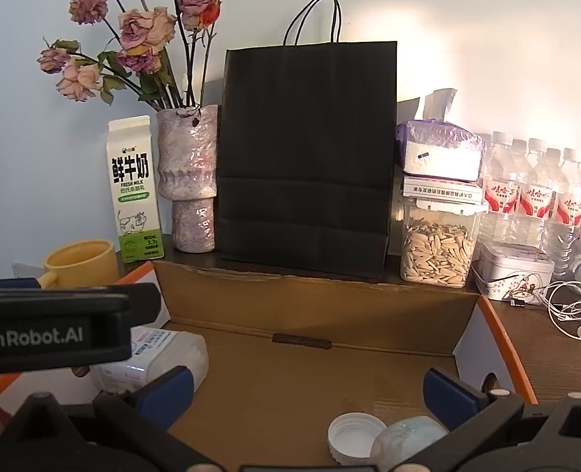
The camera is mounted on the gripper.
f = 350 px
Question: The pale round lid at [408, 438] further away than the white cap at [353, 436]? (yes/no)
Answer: no

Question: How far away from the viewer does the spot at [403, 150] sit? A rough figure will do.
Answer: 0.41m

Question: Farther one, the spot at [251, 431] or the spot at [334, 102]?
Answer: the spot at [334, 102]

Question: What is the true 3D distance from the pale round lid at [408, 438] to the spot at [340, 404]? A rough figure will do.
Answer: 0.11m

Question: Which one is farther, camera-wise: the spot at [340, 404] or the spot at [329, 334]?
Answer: the spot at [329, 334]

